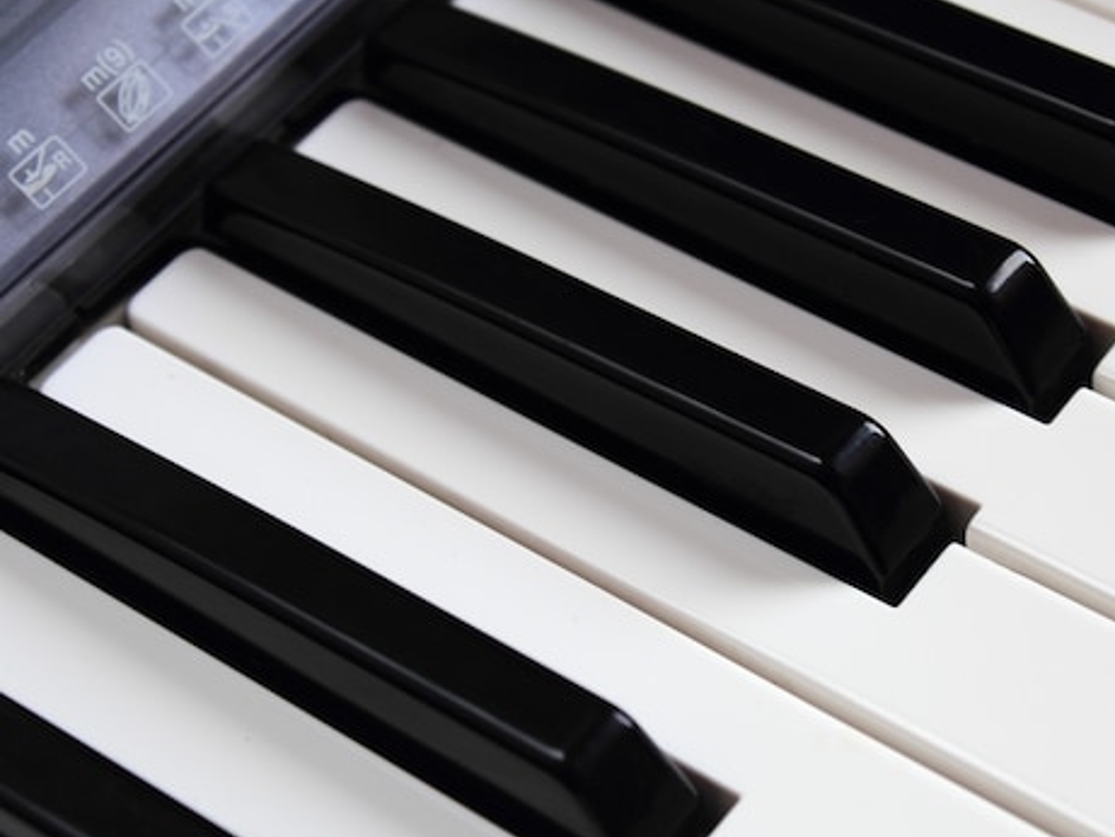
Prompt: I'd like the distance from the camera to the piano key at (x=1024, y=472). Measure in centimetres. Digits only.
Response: 32.2

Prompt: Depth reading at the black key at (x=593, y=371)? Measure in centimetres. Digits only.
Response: 32.6

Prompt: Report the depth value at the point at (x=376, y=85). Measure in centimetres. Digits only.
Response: 36.3

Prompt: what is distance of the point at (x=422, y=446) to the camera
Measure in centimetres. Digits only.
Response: 32.8

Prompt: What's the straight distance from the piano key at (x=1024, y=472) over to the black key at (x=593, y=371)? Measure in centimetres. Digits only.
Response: 4.0

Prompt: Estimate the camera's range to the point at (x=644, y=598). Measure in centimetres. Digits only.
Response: 31.6

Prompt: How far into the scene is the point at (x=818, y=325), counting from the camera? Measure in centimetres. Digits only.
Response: 33.6

